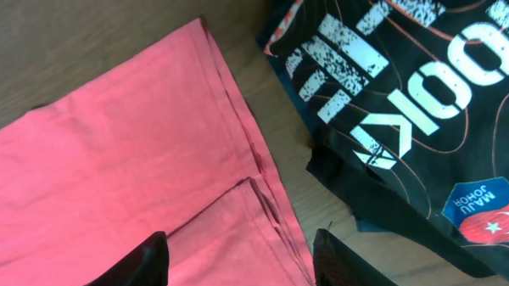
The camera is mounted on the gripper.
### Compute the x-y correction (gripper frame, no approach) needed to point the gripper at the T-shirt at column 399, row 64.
8.9 cm to the right, 5.2 cm up

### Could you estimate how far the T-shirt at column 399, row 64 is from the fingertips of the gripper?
13.6 cm

